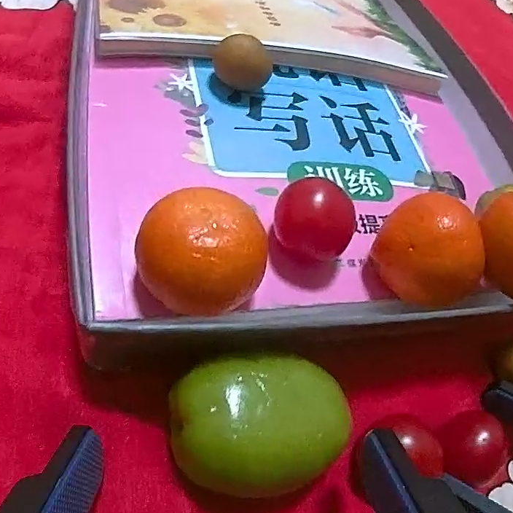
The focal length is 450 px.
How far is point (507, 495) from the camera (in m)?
0.15
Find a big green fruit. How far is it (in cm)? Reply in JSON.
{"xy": [261, 423], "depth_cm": 10.9}
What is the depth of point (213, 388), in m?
0.11
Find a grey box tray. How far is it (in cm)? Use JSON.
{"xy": [319, 320], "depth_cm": 11.6}
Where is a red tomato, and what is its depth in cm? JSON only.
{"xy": [313, 218], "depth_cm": 14.0}
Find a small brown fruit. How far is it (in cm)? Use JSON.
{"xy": [240, 62], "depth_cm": 17.0}
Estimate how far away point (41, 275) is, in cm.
13.4
